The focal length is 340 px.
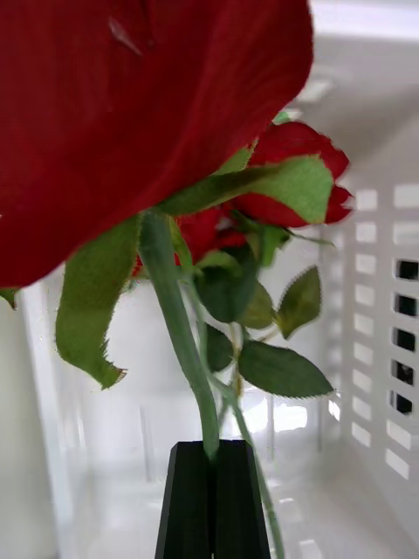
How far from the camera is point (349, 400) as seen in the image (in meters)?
0.30

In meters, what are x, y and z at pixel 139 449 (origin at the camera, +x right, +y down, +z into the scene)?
(-0.054, 0.139, 0.282)

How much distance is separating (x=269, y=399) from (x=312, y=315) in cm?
10.7

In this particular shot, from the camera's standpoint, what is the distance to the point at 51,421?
23.3 centimetres

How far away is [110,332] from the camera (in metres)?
0.26

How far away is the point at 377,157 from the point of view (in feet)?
0.81

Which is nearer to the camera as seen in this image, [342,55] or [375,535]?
[342,55]

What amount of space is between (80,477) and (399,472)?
0.807 feet

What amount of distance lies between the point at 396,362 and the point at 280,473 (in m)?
0.15

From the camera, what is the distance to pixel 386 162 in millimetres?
240

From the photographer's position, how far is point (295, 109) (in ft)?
0.70

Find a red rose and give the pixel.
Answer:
[131,114]

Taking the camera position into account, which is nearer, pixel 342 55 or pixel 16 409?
pixel 342 55

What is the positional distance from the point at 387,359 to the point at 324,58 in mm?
209

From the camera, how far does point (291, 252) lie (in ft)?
0.93

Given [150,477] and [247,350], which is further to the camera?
[150,477]

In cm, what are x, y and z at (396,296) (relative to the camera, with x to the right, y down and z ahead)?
(13.7, 1.1, 24.4)

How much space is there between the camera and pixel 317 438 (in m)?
0.31
